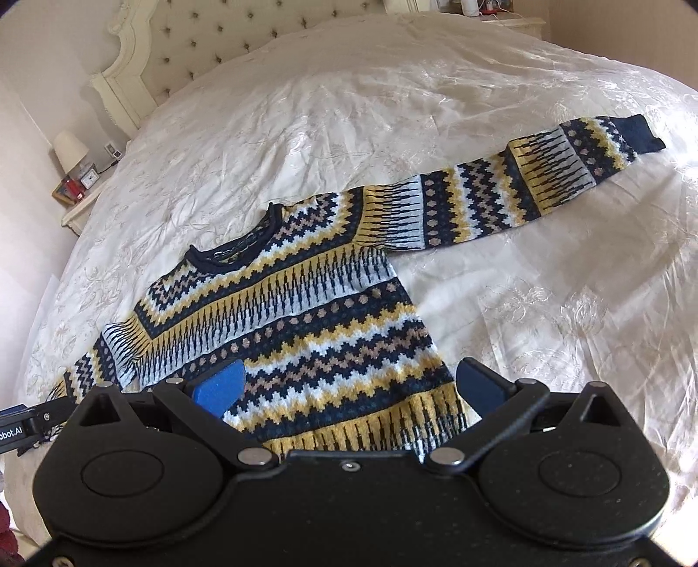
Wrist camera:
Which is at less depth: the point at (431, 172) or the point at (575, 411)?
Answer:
The point at (575, 411).
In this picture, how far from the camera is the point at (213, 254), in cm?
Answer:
~49.2 cm.
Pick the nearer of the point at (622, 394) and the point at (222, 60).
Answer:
The point at (622, 394).
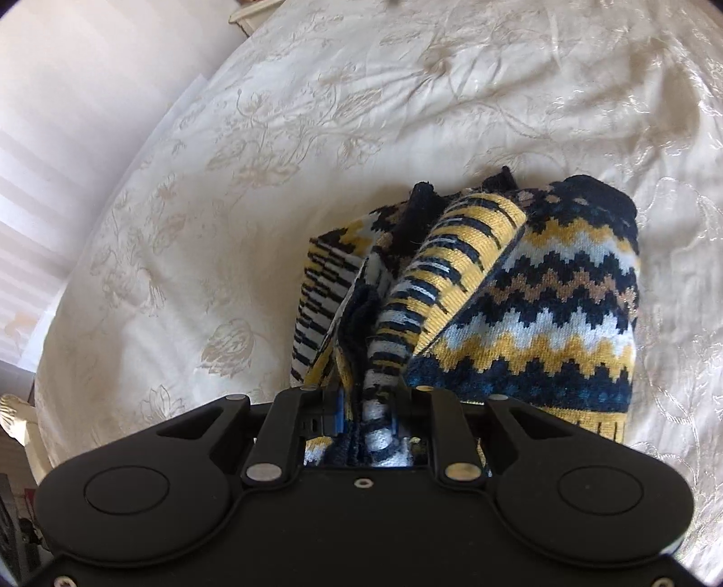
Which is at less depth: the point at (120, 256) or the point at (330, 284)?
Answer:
The point at (330, 284).
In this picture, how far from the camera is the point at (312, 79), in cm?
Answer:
~37.2 cm.
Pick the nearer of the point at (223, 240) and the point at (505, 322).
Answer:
The point at (505, 322).
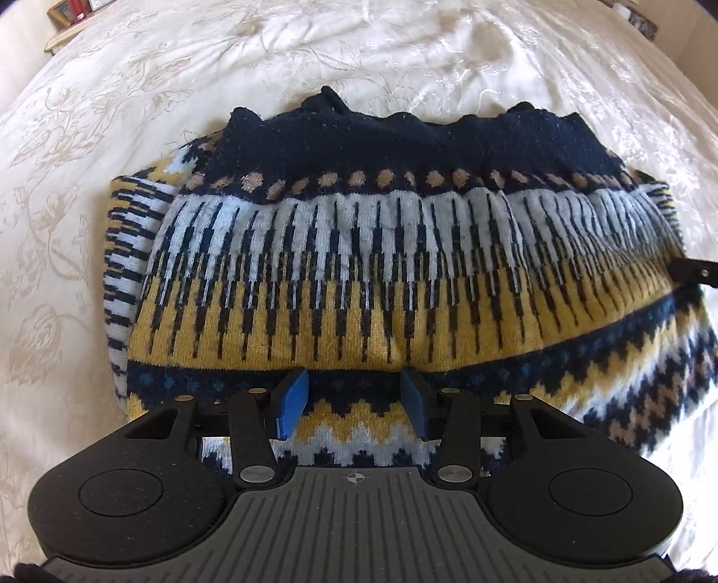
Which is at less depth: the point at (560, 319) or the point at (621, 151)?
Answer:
The point at (560, 319).
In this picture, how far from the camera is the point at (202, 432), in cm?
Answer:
~8.3 cm.
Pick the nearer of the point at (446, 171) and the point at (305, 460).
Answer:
The point at (305, 460).
